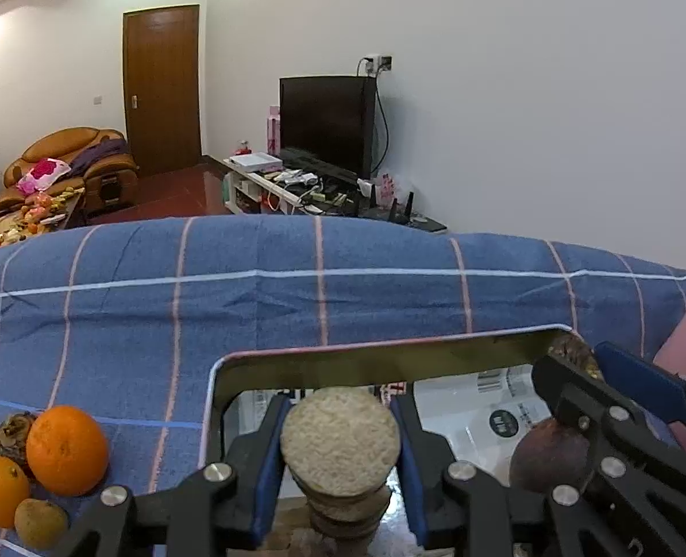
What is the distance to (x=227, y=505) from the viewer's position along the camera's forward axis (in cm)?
6.4

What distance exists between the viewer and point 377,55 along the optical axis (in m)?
1.335

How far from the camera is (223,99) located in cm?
303.0

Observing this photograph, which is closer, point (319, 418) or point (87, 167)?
point (319, 418)

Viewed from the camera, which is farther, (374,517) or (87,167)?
(87,167)

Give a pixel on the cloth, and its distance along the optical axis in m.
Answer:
(291,291), 0.206 m

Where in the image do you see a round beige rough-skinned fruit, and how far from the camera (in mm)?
[340,441], 90 mm

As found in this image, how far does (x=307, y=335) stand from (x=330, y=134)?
1518 mm

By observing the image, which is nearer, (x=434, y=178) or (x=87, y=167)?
(x=434, y=178)

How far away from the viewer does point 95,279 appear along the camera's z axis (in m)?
0.198

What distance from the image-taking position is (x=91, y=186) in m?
2.358

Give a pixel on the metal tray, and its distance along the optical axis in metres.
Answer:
(382,360), 0.169 metres

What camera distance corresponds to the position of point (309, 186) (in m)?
1.549

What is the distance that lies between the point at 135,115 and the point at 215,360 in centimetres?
418.2

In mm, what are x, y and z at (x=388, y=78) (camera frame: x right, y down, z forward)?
(196, -879, 1352)

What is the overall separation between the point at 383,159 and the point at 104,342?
4.878 feet

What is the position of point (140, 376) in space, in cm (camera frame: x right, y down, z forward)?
(-12.1, 5.6, 17.9)

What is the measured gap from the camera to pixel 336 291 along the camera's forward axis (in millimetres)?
208

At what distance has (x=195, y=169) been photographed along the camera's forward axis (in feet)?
12.478

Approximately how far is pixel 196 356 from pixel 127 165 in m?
3.112
